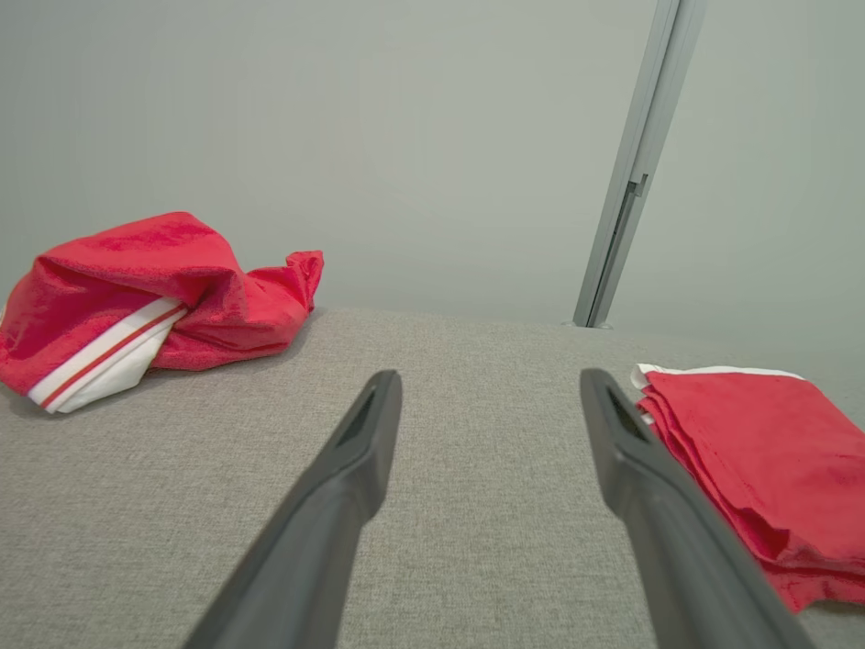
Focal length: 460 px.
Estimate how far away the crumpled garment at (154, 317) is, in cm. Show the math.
Physical span: about 9.5 cm
Edges: (128, 224), (169, 368)
Apparent span = sqrt((169 - 128)^2 + (368 - 224)^2) = 150 px
Depth = focal length * physical span / apparent span = 460 * 9.5 / 150 = 29.1 cm
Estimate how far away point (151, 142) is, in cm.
58.9
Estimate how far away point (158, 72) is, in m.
0.55
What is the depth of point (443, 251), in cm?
71.0
